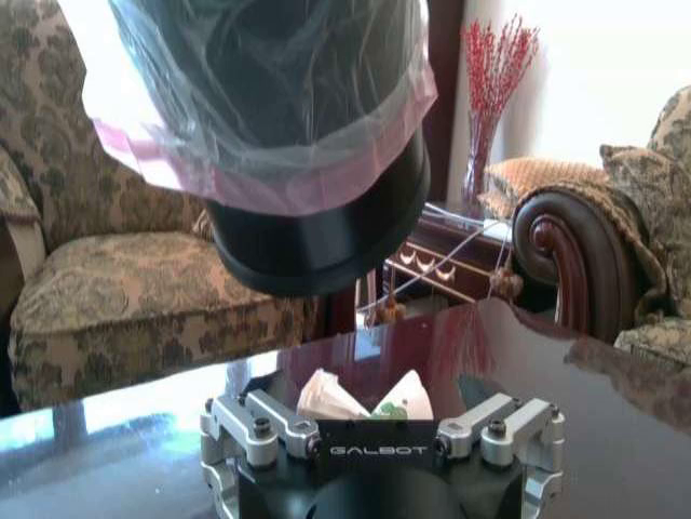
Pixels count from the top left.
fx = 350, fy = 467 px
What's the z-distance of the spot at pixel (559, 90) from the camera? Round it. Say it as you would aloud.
one hundred seventy-nine centimetres
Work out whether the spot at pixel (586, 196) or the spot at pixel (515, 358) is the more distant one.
the spot at pixel (586, 196)
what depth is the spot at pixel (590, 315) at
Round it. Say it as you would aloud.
ninety-two centimetres
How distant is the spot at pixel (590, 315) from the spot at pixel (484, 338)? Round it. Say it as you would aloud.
sixty-one centimetres
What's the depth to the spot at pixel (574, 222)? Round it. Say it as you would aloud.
ninety-four centimetres
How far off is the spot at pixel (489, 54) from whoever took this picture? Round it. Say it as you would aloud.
one hundred ninety-four centimetres
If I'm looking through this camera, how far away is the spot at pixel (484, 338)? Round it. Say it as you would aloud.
fifty centimetres
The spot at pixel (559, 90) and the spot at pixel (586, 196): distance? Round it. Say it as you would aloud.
one hundred nine centimetres
